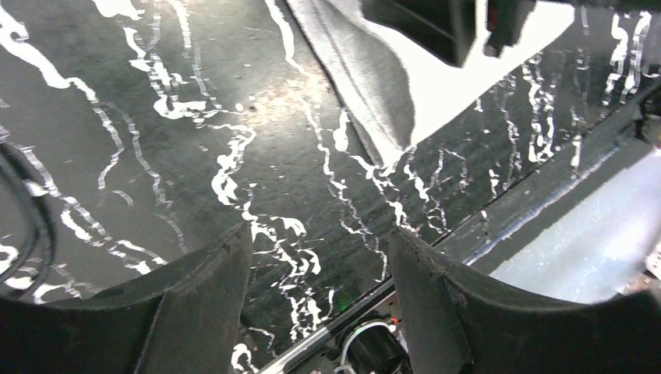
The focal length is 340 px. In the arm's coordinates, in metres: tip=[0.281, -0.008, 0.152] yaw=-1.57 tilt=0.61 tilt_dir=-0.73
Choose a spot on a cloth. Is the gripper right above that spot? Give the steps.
Cloth: at (404, 93)
Where the gripper would land: (245, 145)
Error right in the image ≈ 0.117 m
Error up in the image ≈ 0.039 m
Image right, in the arm's axes = (cos(yaw), sin(yaw)) = (cos(-1.57), sin(-1.57)) = (0.001, -1.000)
Image up, in the arm's axes = (-sin(yaw), cos(yaw)) = (1.000, 0.001)
Move = error right × image right + error up × image up = 0.117 × (0.001, -1.000) + 0.039 × (1.000, 0.001) = (0.039, -0.117) m
Target = tip + move = (0.281, -0.008) + (0.039, -0.117) = (0.320, -0.125) m
Distance to move = √(0.039² + (-0.117)²) = 0.123 m
Lined up (within 0.02 m)? 0.123 ≥ 0.02, so no
